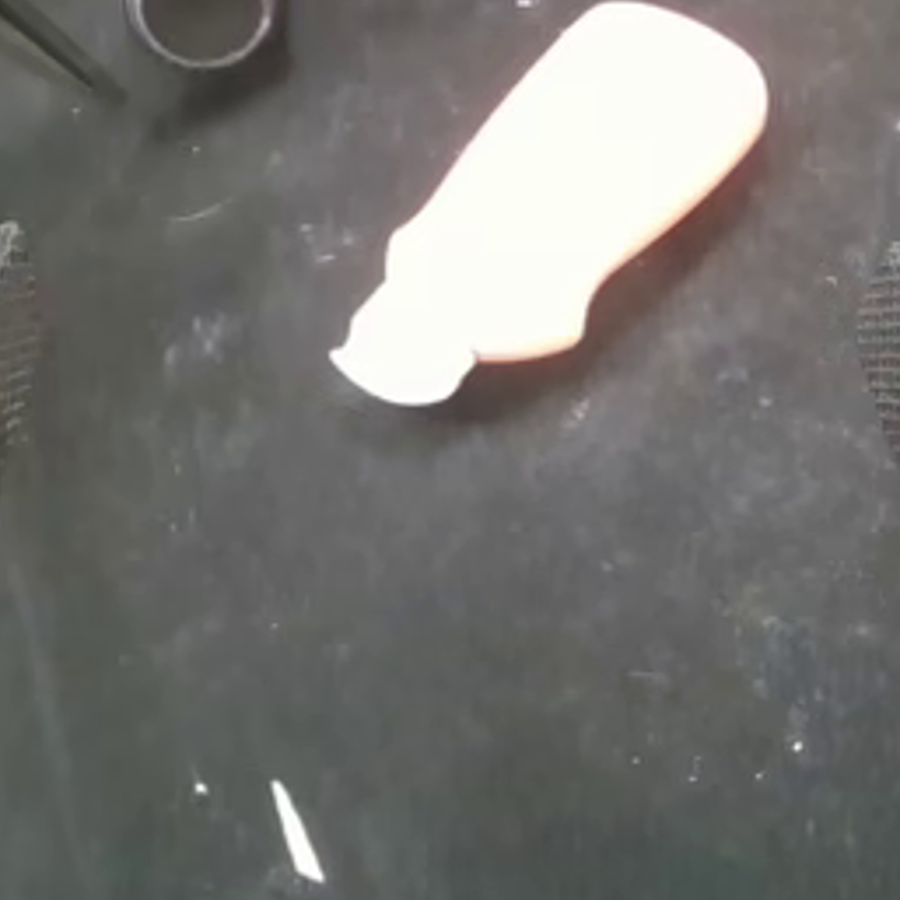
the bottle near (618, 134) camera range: 0.269 metres.
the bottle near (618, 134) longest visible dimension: 0.119 metres.
